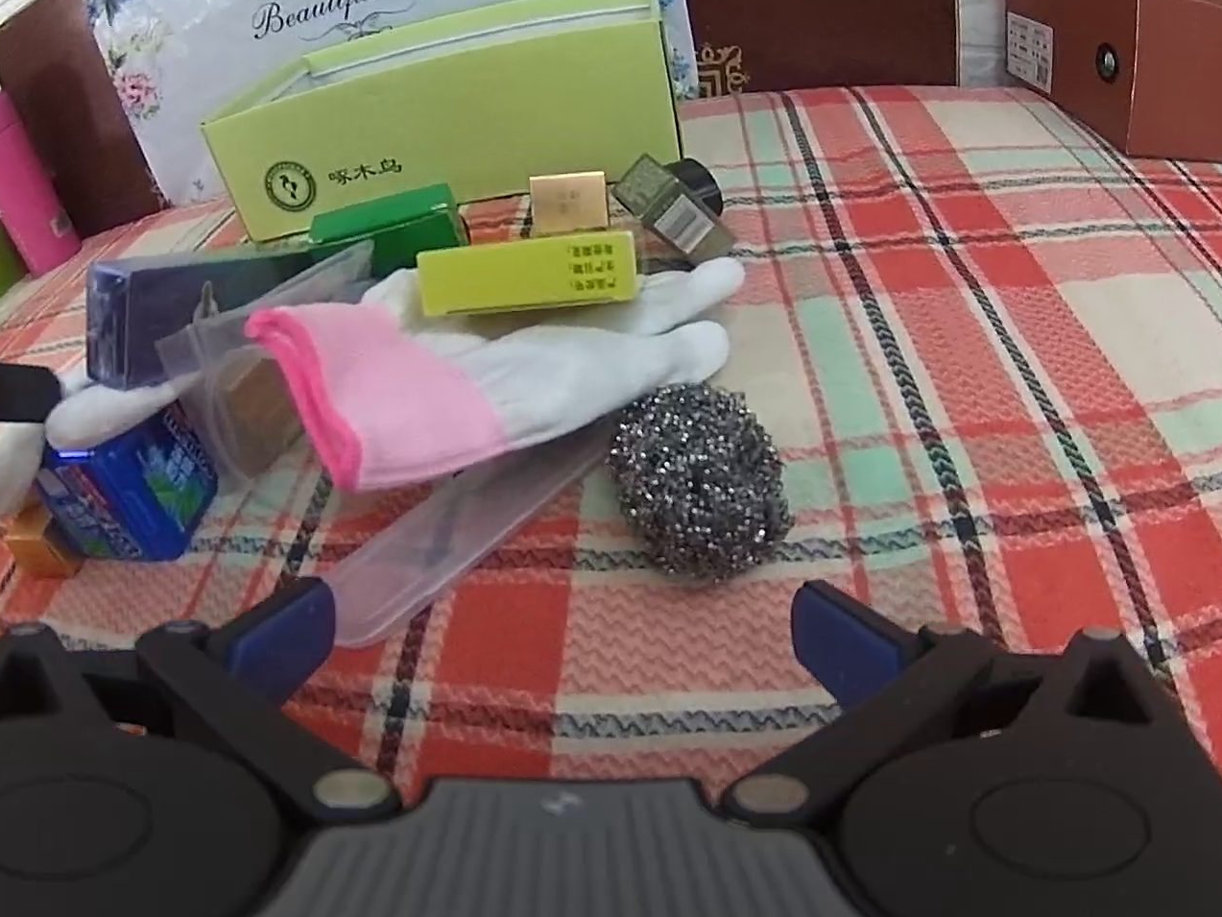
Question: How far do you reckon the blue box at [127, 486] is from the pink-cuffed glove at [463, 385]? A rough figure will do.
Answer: 12 centimeters.

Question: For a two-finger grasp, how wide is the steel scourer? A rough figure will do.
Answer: 4 centimeters.

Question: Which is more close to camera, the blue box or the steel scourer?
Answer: The steel scourer.

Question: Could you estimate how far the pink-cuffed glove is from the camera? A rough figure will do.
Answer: 20 centimeters.

